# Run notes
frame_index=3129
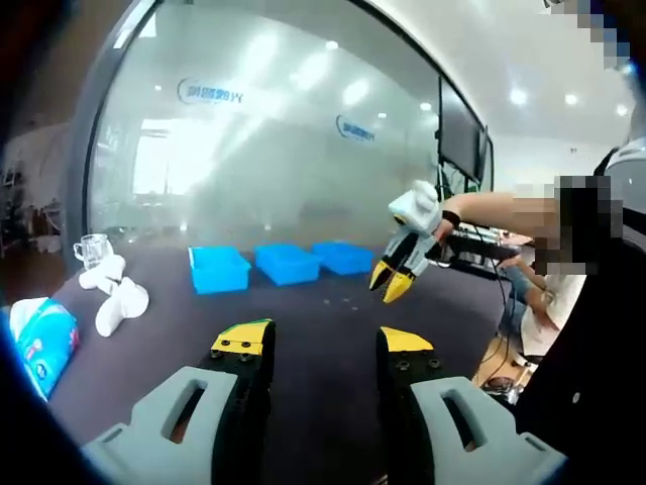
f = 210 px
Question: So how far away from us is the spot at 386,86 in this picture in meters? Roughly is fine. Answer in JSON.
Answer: {"estimate_m": 0.95}

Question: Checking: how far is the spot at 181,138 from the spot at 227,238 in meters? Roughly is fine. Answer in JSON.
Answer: {"estimate_m": 0.37}

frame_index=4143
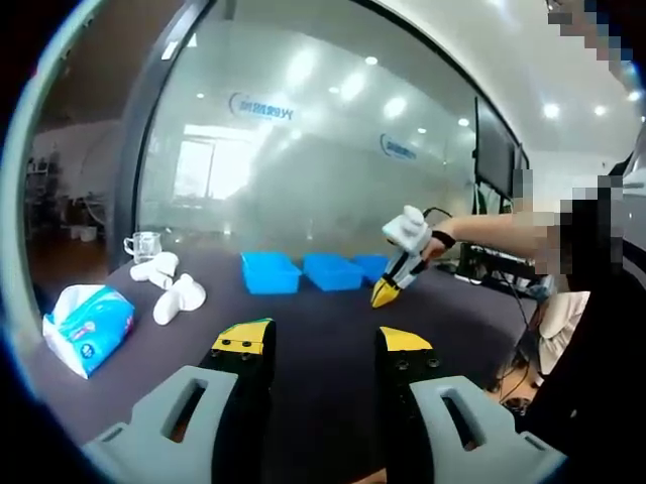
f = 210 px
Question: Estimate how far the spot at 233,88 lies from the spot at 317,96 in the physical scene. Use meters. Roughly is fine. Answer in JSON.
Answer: {"estimate_m": 0.33}

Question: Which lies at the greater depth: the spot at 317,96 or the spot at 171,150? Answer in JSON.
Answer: {"estimate": "spot at 317,96"}

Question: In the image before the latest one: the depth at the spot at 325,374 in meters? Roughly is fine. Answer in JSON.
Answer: {"estimate_m": 0.21}

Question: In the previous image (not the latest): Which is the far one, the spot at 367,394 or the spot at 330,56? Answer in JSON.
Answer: {"estimate": "spot at 330,56"}

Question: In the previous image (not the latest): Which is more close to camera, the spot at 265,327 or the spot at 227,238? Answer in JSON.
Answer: {"estimate": "spot at 265,327"}

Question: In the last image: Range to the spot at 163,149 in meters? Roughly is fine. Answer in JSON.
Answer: {"estimate_m": 0.51}

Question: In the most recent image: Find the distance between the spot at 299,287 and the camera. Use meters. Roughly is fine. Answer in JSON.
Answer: {"estimate_m": 0.52}

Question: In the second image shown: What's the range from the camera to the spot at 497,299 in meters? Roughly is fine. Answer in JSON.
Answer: {"estimate_m": 0.51}

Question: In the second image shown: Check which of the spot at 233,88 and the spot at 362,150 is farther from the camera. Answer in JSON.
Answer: {"estimate": "spot at 362,150"}

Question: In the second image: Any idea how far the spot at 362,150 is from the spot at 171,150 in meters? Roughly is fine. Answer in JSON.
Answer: {"estimate_m": 0.74}

